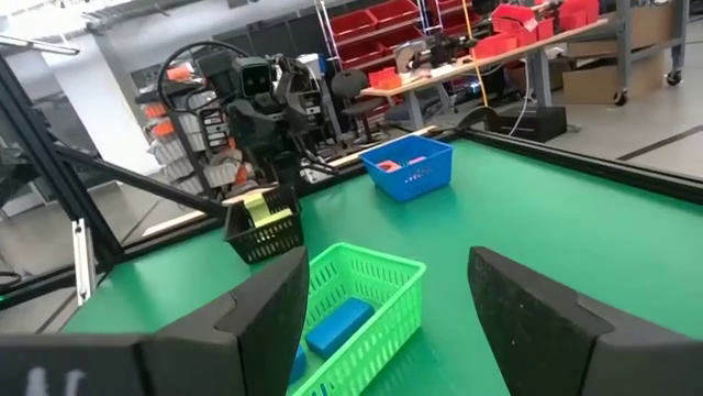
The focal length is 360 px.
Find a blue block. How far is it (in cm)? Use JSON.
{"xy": [343, 322], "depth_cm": 29.5}
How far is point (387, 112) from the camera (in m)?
2.895
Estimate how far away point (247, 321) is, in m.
0.062
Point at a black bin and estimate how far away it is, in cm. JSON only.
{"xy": [267, 241], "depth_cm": 47.3}
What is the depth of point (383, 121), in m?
3.002
